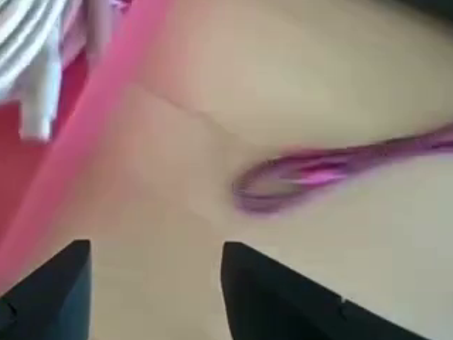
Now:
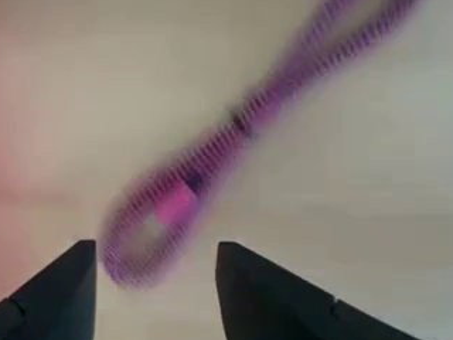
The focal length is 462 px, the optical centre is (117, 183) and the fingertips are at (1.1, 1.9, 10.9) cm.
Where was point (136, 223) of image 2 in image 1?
[273, 175]
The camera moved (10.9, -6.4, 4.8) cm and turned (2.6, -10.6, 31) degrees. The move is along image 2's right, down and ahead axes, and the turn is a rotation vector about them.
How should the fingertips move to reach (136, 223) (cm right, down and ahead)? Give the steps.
Same point in image 1: (273, 175)
Lens distortion: small
Without the rotation = (273, 175) rotated by (-2.6, 10.6, -31) degrees = (347, 86)
Parallax in x = 347 - 136 = 211 px
Pixels from centre = 347 - 117 = 230 px
Depth = (focal length * move right - pixels from centre * move ahead) / parallax = (462 * 10.9 - 230 * 4.8) / 211 = (5035.8 - 1104) / 211 = 3931.8 / 211 = 18.6 cm
Right of the camera = (x - centre x) * depth / focal length = (136 - 117) * 18.6 / 462 = 0.8 cm
Down from the camera = (y - centre y) * depth / focal length = (223 - 183) * 18.6 / 462 = 1.6 cm
From the fingertips = (right, down, depth) - fingertips = (0.8, 1.6, 18.6) - (1.1, 1.9, 10.9) = (-0.3, -0.3, 7.7) cm
Would closing now pinch that exact spot? no
